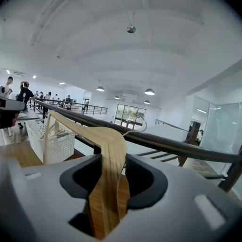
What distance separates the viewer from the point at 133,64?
3068 mm

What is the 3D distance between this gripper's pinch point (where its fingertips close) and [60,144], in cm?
39.7

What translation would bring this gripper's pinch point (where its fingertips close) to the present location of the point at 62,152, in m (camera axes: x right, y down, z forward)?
(-0.345, 0.149, 0.232)

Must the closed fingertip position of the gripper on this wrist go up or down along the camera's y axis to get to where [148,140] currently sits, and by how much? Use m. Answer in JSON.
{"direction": "down", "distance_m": 0.061}

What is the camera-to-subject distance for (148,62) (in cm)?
267.9

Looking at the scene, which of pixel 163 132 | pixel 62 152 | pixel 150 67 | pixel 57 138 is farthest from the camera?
pixel 150 67

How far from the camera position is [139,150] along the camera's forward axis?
1930 mm

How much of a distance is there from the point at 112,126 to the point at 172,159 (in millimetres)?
2119

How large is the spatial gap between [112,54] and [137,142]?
3.891 meters

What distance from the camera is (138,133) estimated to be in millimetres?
429

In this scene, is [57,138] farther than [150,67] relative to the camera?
No

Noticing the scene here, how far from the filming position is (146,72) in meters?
3.410

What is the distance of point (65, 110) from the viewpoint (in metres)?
0.643

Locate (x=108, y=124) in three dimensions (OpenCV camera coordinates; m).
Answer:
(-0.090, 0.025, 0.488)

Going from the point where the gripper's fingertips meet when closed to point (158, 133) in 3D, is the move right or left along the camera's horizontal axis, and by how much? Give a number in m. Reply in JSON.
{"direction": "right", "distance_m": 1.019}

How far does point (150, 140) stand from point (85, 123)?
19.78 inches

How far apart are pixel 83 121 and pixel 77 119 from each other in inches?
3.34

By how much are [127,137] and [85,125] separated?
361mm

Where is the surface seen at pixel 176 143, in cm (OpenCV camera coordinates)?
(32.8, 13.1, 35.4)

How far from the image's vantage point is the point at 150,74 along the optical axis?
3.496 metres

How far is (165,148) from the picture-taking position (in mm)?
372

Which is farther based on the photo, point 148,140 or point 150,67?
point 150,67

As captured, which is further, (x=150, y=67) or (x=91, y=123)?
(x=150, y=67)

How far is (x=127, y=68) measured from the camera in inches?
137.55

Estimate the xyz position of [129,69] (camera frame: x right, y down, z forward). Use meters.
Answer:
(0.538, -2.912, 3.492)

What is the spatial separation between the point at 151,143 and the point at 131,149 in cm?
176.6

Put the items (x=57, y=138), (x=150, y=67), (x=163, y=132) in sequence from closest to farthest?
(x=57, y=138) → (x=163, y=132) → (x=150, y=67)
